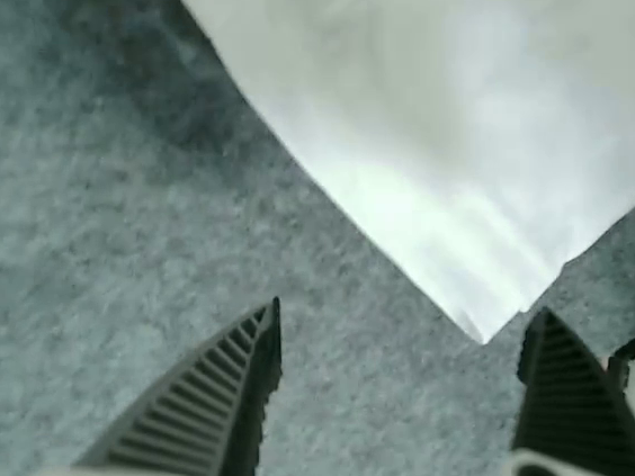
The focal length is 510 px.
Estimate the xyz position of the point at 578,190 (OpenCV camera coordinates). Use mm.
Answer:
(87, -16, 170)

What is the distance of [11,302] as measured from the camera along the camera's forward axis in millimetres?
154

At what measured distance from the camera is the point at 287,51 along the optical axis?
136 mm

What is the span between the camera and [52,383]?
0.555 ft

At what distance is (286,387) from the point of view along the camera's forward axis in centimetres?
18.8

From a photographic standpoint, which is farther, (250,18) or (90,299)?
(90,299)

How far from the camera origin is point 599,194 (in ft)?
0.563

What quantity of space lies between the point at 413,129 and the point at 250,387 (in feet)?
0.295

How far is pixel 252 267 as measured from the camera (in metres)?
0.163

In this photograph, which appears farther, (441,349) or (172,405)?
(441,349)

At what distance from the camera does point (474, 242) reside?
0.172 m

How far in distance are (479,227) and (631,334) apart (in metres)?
0.088

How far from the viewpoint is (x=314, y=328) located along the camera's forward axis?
178 mm

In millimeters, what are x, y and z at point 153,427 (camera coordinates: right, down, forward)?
(-28, 32, 86)

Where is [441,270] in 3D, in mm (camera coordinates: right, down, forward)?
(43, 11, 175)

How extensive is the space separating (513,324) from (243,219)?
0.361ft

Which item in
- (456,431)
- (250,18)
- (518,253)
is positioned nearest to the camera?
(250,18)

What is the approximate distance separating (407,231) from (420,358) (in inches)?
2.21

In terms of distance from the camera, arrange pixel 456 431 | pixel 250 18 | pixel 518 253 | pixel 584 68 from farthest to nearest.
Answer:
1. pixel 456 431
2. pixel 518 253
3. pixel 584 68
4. pixel 250 18

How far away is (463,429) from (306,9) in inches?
6.92

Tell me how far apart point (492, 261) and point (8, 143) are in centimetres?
15.2

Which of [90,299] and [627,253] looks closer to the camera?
[90,299]

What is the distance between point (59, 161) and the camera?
0.139 m
